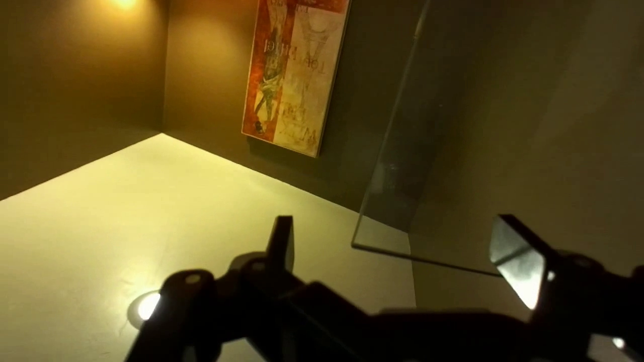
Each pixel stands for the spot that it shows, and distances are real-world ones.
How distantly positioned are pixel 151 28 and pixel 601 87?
225.9 centimetres

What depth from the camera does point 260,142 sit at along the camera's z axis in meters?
2.300

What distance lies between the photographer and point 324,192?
224.0cm

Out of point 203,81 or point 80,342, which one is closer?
point 80,342

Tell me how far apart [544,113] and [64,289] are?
5.076ft

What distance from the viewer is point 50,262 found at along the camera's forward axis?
1326 millimetres

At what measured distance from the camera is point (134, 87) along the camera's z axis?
2.180 m

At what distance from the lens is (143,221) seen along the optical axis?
164.8 centimetres

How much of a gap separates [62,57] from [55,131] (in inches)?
13.62

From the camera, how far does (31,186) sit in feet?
5.550

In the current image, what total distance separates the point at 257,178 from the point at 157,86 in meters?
0.899

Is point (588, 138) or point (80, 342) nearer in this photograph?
point (588, 138)

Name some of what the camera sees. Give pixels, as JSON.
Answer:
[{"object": "glass door", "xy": [400, 186]}]

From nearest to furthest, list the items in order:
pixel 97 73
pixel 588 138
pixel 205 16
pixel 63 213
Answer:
1. pixel 588 138
2. pixel 63 213
3. pixel 97 73
4. pixel 205 16

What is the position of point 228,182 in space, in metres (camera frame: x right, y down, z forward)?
(-0.560, -0.003, 2.158)

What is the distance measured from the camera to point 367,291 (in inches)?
63.20

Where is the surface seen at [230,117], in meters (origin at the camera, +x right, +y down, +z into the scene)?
(-0.597, -0.415, 2.336)

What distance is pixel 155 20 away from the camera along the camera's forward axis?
2.194 meters
